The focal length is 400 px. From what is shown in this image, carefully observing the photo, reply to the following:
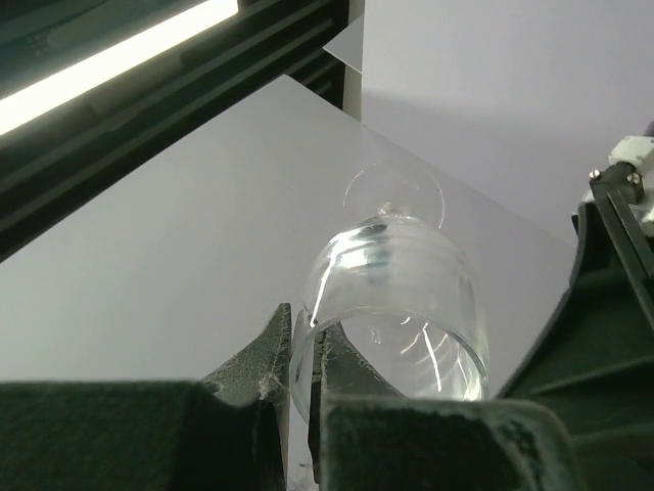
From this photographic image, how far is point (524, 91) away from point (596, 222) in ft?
2.035

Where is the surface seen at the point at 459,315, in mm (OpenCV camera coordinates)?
(43, 22, 134)

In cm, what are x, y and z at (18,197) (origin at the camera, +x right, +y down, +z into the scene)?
(-138.9, -22.6, 174.1)

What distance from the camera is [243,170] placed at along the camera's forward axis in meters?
0.903

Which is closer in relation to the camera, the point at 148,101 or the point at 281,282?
the point at 281,282

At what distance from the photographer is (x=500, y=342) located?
0.737 meters

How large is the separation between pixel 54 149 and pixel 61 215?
36.0 centimetres

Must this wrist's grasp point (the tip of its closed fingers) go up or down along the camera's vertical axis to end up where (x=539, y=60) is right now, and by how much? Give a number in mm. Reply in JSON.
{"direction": "up", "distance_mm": 328}

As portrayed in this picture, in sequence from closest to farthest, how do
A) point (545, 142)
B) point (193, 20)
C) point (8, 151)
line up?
1. point (545, 142)
2. point (8, 151)
3. point (193, 20)

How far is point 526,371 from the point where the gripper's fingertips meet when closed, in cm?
8.8

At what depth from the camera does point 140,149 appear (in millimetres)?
2062

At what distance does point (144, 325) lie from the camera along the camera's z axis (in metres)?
0.712

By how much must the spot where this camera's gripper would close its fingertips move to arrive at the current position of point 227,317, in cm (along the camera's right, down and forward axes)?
(-18.3, 10.1, 57.9)

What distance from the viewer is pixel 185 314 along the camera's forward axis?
0.727 metres

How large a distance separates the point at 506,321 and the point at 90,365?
75.5 cm

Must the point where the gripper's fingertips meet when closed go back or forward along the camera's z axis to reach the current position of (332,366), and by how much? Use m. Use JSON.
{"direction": "back", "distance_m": 0.060}

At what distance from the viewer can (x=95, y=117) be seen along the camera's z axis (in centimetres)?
179.8

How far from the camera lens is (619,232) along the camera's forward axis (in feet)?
0.508

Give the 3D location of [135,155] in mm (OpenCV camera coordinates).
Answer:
(-1027, -485, 2061)

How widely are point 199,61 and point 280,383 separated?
2.314 meters

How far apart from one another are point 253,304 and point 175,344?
0.153 m

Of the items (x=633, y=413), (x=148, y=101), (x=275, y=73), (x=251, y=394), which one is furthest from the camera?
(x=275, y=73)

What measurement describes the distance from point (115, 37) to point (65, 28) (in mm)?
174

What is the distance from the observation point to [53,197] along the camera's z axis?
184.1 cm

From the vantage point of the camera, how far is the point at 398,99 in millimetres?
882

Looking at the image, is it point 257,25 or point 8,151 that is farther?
point 257,25

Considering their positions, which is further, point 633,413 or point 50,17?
point 50,17
